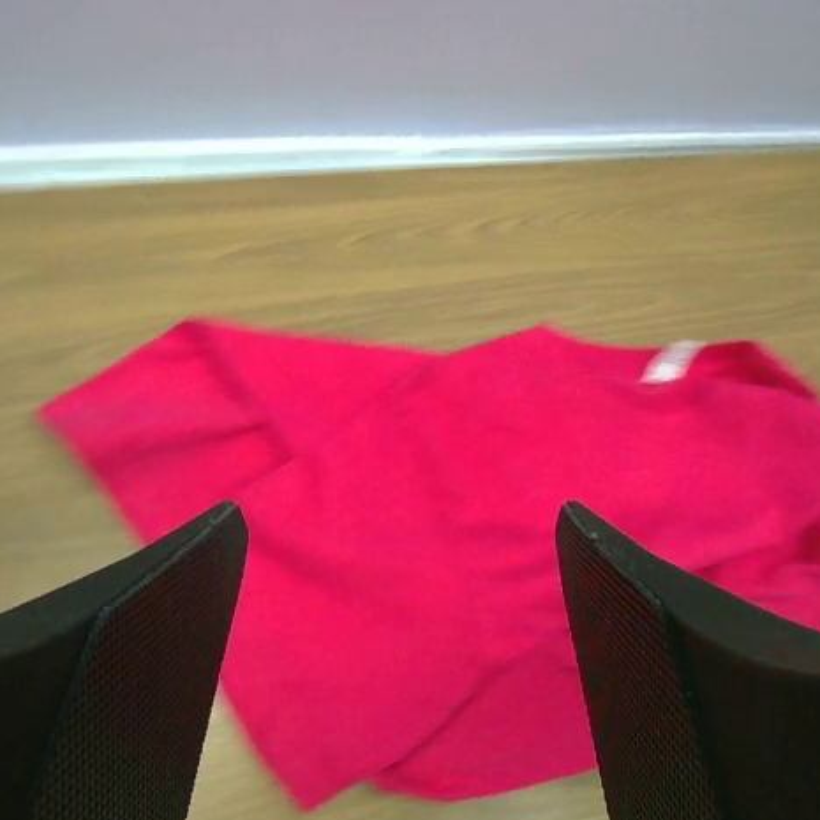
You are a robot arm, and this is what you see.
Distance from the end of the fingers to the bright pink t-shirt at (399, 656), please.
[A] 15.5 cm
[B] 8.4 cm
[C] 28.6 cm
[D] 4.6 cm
C
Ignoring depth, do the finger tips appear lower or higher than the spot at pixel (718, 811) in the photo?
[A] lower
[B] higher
B
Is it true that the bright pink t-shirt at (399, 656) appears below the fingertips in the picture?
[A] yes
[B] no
A
